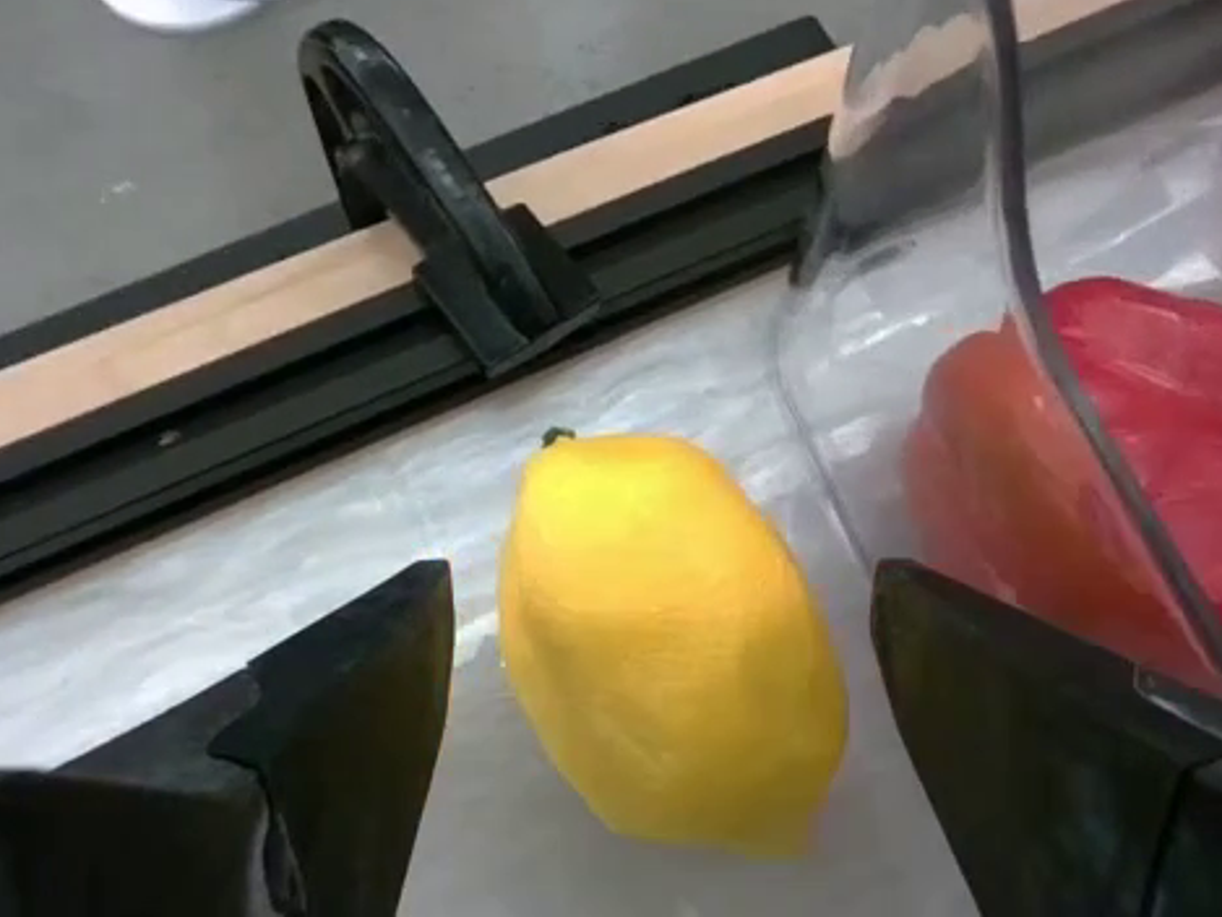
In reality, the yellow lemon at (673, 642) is two inches wide.
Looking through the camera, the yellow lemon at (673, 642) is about four inches away.
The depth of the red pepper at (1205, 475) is four inches.
